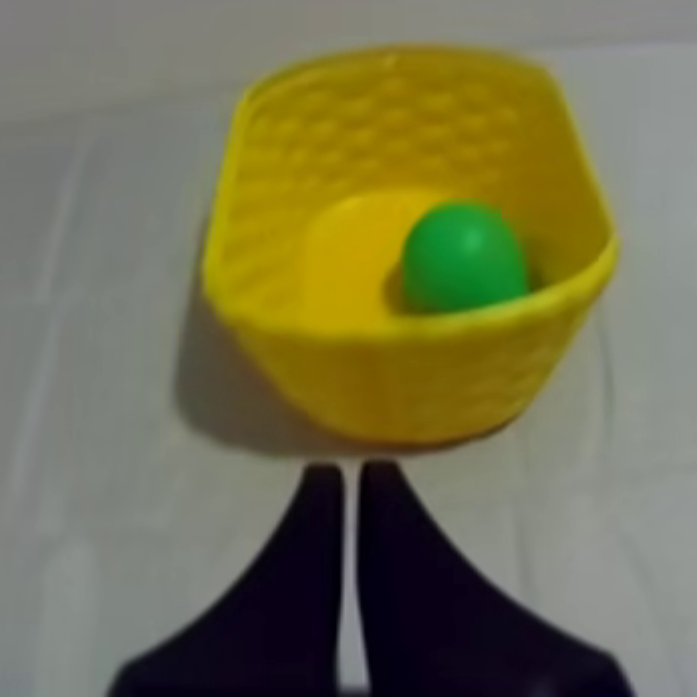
> Before the grasp: does the basket fit within a 4 inches grip aperture? Yes or no?
No
> How far into the scene is the pear, counting from the camera?
16.2 inches
